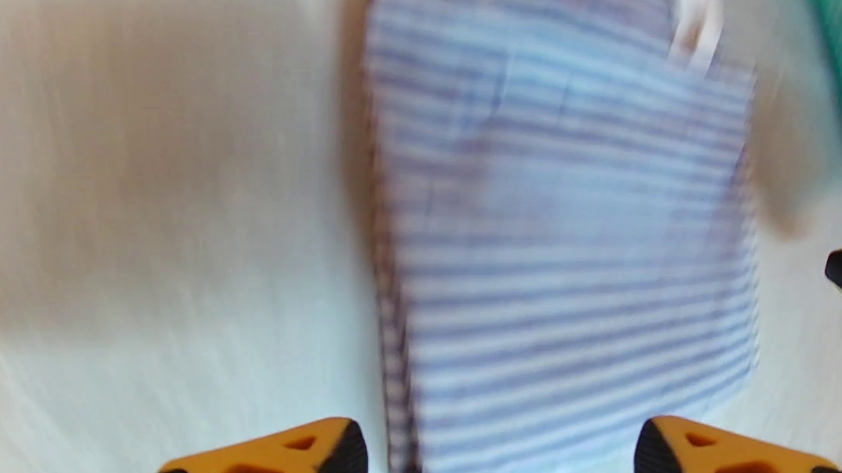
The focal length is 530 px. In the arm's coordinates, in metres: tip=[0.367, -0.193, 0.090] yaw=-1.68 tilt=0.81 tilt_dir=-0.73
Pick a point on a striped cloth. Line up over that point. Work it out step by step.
Striped cloth: pixel (565, 254)
Spot straight below the gripper: (328, 343)
Offset right in the picture ≈ 0.098 m
Offset up in the picture ≈ 0.030 m
Picture right, in the arm's axes = (cos(yaw), sin(yaw)) = (cos(-1.68), sin(-1.68)) = (-0.109, -0.994)
Picture up, in the arm's axes = (-sin(yaw), cos(yaw)) = (0.994, -0.109)
Move = offset right * picture right + offset up * picture up = 0.098 * (-0.109, -0.994) + 0.030 * (0.994, -0.109) = (0.019, -0.101) m
Target = tip + move = (0.367, -0.193) + (0.019, -0.101) = (0.386, -0.294) m
Length of the move = sqrt(0.019^2 + (-0.101)^2) = 0.103 m
Lined up already (within 0.02 m)? 0.103 >= 0.02, so no
